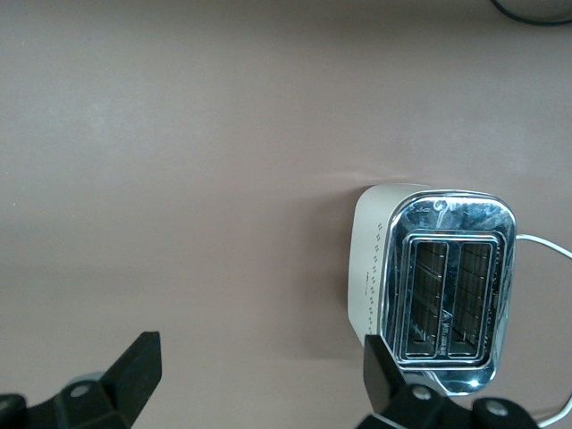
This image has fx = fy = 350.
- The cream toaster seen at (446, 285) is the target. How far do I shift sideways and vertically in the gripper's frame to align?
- 19.7cm to the right, 4.8cm down
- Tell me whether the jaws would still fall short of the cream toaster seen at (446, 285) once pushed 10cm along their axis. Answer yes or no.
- Yes
